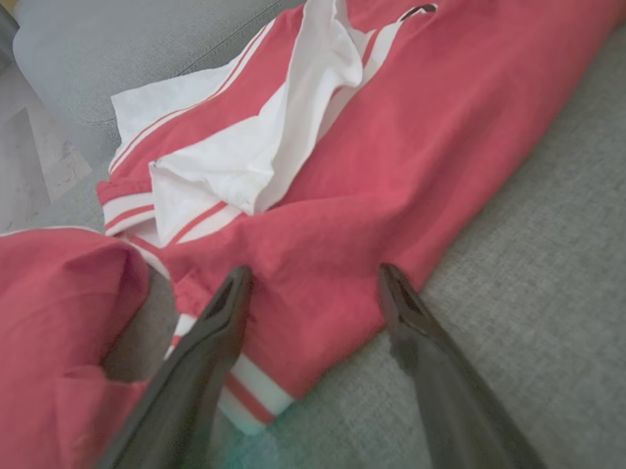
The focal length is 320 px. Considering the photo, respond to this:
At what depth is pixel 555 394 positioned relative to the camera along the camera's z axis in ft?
0.238

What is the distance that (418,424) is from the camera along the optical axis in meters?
0.077

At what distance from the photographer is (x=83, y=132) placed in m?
0.410

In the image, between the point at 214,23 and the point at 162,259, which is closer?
the point at 162,259

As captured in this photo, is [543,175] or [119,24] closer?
[543,175]

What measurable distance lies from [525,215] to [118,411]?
12.5 cm

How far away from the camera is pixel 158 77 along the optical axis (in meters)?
0.383

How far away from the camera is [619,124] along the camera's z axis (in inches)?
4.25

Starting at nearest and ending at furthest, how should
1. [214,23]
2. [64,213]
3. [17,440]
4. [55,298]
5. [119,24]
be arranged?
[17,440] < [55,298] < [64,213] < [214,23] < [119,24]

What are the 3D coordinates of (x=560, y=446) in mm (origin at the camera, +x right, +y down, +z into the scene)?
(56, 48, 67)

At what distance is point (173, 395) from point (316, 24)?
0.148 meters

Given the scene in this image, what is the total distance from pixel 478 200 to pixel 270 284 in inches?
2.80

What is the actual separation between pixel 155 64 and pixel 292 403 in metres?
0.437

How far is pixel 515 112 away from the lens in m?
0.105

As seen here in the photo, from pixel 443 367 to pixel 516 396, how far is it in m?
0.025

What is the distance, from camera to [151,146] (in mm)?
174

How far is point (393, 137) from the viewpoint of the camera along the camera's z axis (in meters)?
0.113

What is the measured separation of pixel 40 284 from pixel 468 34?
19.5 centimetres

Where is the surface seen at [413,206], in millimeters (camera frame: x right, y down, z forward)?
(31, -9, 100)

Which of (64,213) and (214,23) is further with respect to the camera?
(214,23)

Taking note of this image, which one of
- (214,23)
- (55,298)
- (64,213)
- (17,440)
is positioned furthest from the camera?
(214,23)

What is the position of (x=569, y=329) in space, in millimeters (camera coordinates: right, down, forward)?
(66, 25, 79)

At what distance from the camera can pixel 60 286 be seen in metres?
0.097
